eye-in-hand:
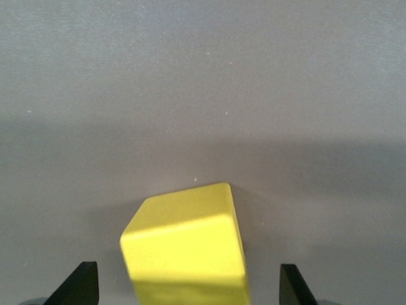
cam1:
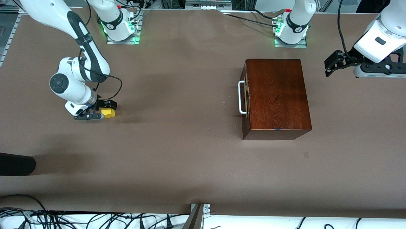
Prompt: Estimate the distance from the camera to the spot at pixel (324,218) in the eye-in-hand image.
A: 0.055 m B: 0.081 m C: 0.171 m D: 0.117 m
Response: C

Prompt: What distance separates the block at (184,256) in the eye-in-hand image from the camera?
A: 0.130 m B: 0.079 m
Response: A

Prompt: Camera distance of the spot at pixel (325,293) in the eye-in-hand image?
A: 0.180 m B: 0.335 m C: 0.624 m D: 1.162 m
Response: A

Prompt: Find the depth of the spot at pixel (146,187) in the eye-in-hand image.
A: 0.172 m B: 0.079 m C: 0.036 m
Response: A

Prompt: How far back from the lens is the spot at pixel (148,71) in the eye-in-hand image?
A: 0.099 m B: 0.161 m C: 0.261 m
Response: B

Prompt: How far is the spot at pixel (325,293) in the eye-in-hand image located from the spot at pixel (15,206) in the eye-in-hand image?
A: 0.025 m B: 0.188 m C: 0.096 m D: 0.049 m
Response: B

